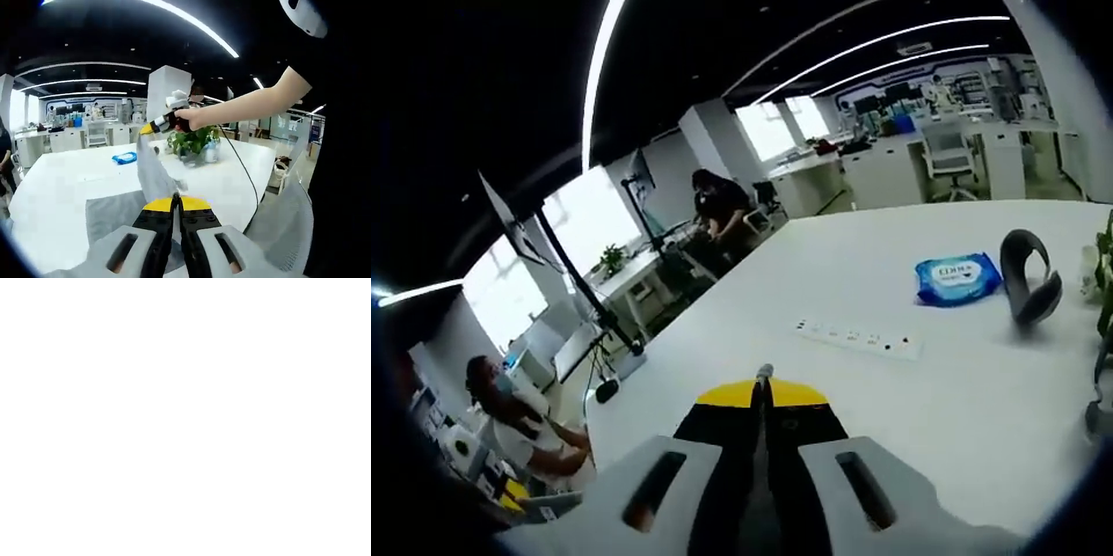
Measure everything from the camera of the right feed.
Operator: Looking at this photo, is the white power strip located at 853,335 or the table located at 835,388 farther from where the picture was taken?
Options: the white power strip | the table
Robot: the white power strip
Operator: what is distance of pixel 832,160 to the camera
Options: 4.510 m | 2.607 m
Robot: 2.607 m
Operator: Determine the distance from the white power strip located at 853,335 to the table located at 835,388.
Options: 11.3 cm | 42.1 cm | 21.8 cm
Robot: 11.3 cm
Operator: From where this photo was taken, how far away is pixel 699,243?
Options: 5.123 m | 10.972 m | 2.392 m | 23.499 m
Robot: 2.392 m
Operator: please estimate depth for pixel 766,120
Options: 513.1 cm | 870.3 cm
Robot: 513.1 cm
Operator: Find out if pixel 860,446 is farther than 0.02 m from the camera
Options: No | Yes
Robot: Yes
